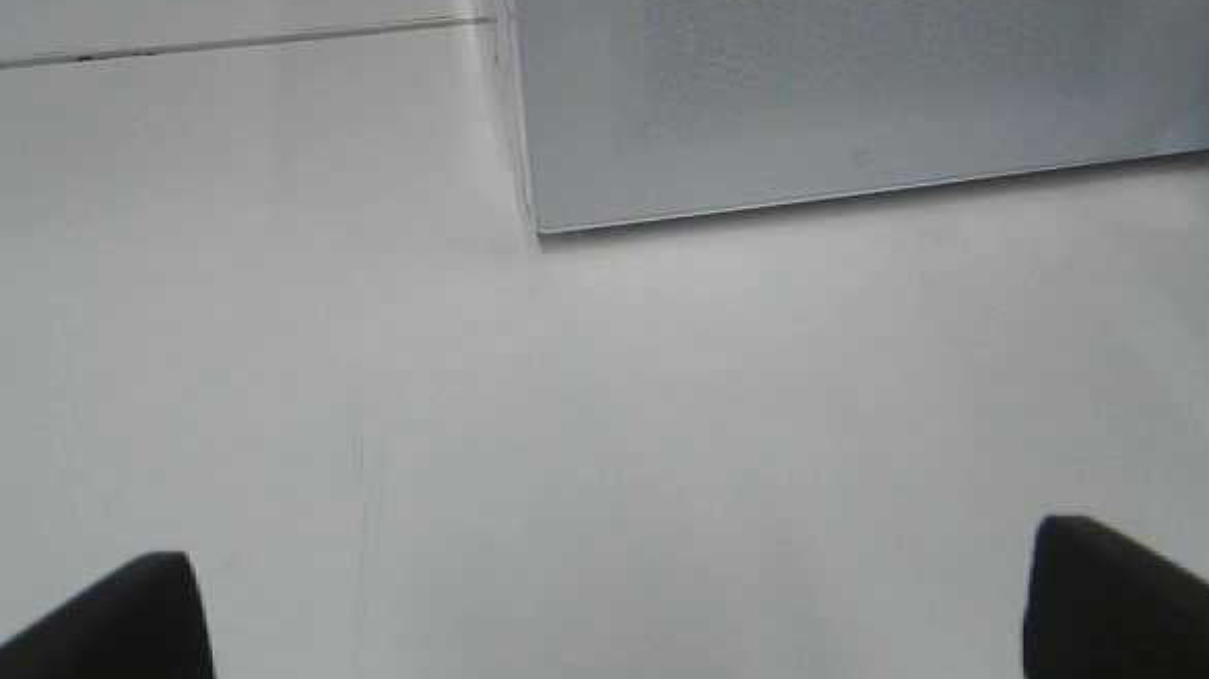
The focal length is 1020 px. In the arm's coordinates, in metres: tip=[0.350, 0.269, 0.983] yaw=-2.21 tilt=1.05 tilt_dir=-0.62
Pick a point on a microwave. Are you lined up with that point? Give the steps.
Microwave: pixel (875, 52)
Spot straight below the gripper: below the picture
Gap right in the picture ≈ 0.120 m
Gap up in the picture ≈ 0.367 m
Picture right, in the arm's axes = (cos(yaw), sin(yaw)) = (cos(-2.21), sin(-2.21)) = (-0.597, -0.803)
Picture up, in the arm's axes = (-sin(yaw), cos(yaw)) = (0.803, -0.597)
Move = gap right × picture right + gap up × picture up = 0.120 × (-0.597, -0.803) + 0.367 × (0.803, -0.597) = (0.223, -0.315) m
New position = tip + move = (0.350, 0.269) + (0.223, -0.315) = (0.573, -0.046) m
Distance to move = √(0.223² + (-0.315)²) = 0.386 m
Lined up (within 0.02 m)? 0.386 ≥ 0.02, so no
